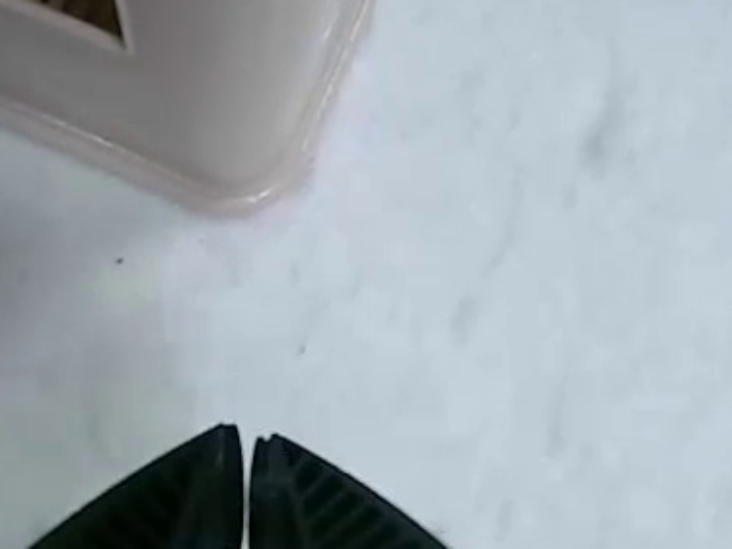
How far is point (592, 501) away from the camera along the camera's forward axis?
19.0cm

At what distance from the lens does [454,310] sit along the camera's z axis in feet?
0.635

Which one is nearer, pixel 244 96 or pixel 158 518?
pixel 158 518

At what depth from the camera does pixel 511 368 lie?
0.193 meters

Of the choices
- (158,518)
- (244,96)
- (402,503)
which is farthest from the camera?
(402,503)

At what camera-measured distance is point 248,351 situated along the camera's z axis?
0.602 ft

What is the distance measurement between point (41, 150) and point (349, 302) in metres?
0.073

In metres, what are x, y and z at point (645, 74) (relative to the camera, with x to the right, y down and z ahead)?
(0.063, -0.045, 0.214)

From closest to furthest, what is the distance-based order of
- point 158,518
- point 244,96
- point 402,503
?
point 158,518
point 244,96
point 402,503

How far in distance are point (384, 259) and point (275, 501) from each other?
0.281 feet

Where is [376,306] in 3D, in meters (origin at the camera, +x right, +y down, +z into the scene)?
(0.002, 0.007, 0.191)

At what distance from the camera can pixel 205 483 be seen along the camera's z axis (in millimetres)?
116

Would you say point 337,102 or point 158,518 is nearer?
point 158,518

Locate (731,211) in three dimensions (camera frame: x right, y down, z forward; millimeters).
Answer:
(81, -14, 210)

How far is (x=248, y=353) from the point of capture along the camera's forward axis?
18.3 centimetres

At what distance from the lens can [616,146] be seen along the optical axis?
209 mm

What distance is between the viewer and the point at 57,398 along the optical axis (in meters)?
0.174

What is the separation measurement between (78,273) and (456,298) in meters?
0.081

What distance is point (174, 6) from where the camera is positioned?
0.381 feet

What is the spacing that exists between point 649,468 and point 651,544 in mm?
16

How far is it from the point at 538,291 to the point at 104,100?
0.328 feet

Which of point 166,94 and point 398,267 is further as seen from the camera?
point 398,267

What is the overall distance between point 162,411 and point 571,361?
8.8cm
